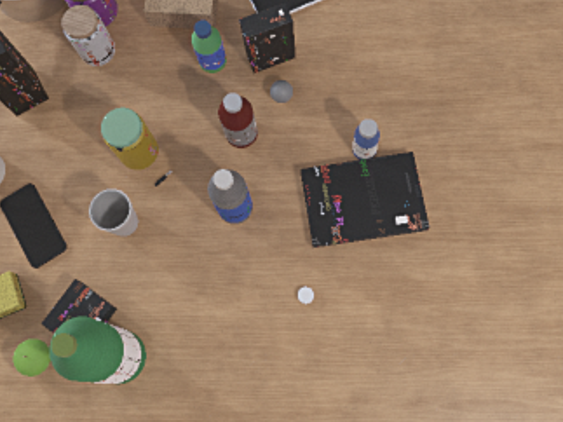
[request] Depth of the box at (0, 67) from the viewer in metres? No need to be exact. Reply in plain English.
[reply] Maybe 1.3 meters.
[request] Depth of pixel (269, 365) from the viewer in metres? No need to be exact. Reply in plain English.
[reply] Maybe 1.3 meters.
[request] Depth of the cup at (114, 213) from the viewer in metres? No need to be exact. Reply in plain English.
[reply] Maybe 1.4 meters.
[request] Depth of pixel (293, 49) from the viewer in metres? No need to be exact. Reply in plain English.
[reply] Maybe 1.4 meters.
